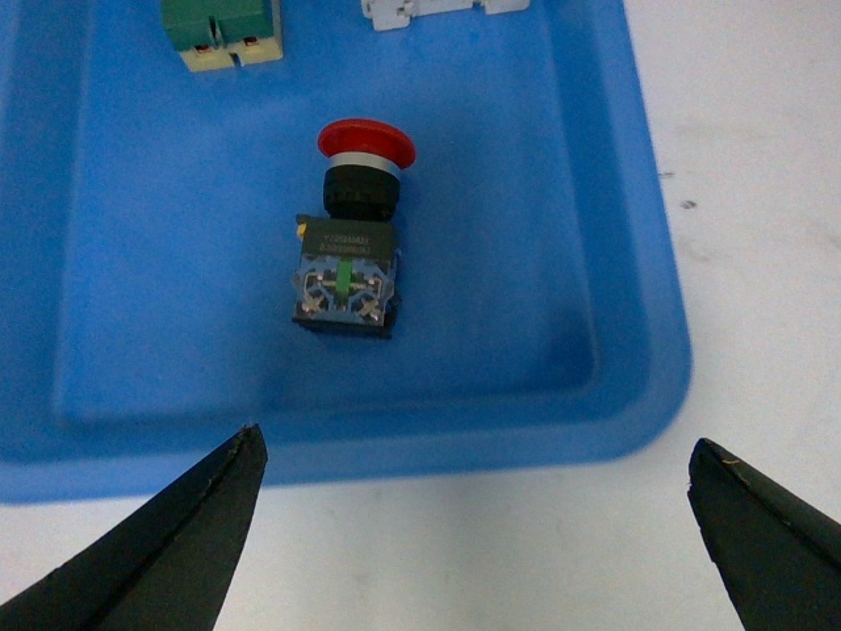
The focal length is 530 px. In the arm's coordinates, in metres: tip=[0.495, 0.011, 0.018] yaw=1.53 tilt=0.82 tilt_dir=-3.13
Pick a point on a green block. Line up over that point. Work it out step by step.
Green block: at (221, 21)
Going straight down, the gripper lands at: (455, 452)
Error right in the picture ~ -0.094 m
Error up in the picture ~ 0.163 m
Picture right, in the arm's axes = (cos(yaw), sin(yaw)) = (cos(1.53), sin(1.53)) = (0.041, 0.999)
Picture up, in the arm's axes = (-sin(yaw), cos(yaw)) = (-0.999, 0.041)
Move = error right * picture right + error up * picture up = -0.094 * (0.041, 0.999) + 0.163 * (-0.999, 0.041) = (-0.167, -0.087) m
Target = tip + move = (0.495, 0.011) + (-0.167, -0.087) = (0.328, -0.076) m
Length of the move = sqrt((-0.167)**2 + (-0.087)**2) = 0.188 m
Lined up before the move (within 0.02 m)? 0.188 >= 0.02, so no
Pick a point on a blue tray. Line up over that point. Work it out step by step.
Blue tray: at (130, 263)
Going straight down, the gripper lands at: (455, 452)
Error right in the picture ~ -0.134 m
Error up in the picture ~ 0.076 m
Picture right, in the arm's axes = (cos(yaw), sin(yaw)) = (cos(1.53), sin(1.53)) = (0.041, 0.999)
Picture up, in the arm's axes = (-sin(yaw), cos(yaw)) = (-0.999, 0.041)
Move = error right * picture right + error up * picture up = -0.134 * (0.041, 0.999) + 0.076 * (-0.999, 0.041) = (-0.081, -0.131) m
Target = tip + move = (0.495, 0.011) + (-0.081, -0.131) = (0.414, -0.120) m
Length of the move = sqrt((-0.081)**2 + (-0.131)**2) = 0.154 m
Lined up before the move (within 0.02 m)? 0.154 >= 0.02, so no
